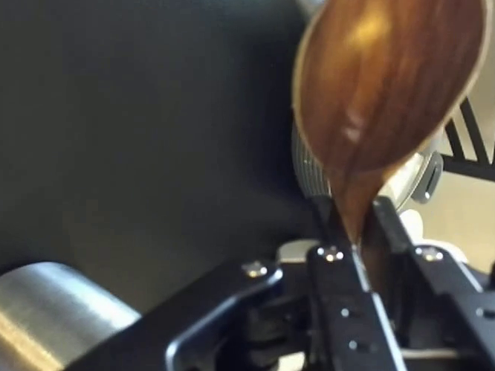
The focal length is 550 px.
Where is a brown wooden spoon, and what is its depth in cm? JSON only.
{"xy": [395, 55], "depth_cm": 14.8}
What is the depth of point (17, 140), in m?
0.382
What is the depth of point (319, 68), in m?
0.149
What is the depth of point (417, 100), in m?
0.154
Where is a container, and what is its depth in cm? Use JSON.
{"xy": [21, 337], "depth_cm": 34.8}
